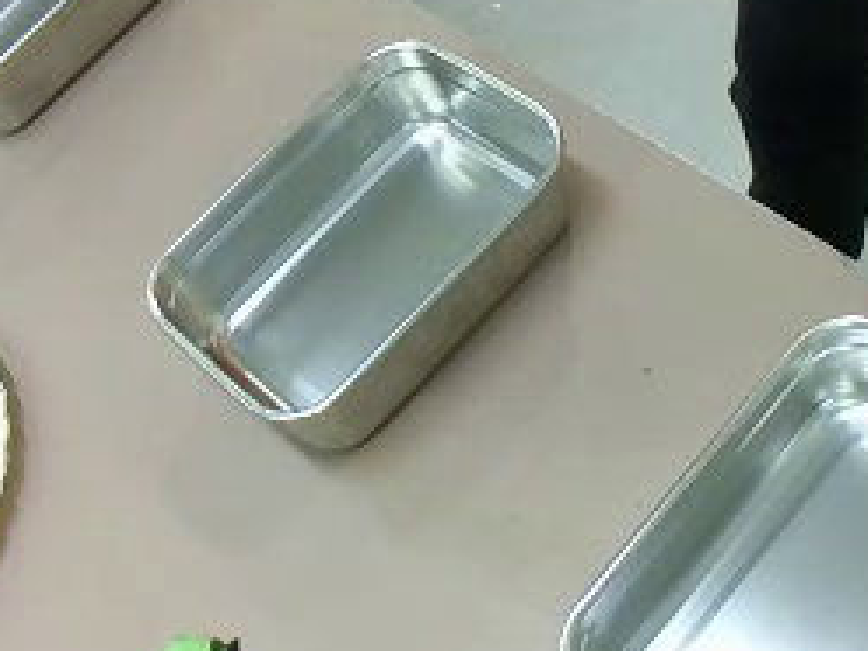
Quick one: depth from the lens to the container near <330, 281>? 61.3 cm
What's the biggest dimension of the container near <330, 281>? 19.3 cm
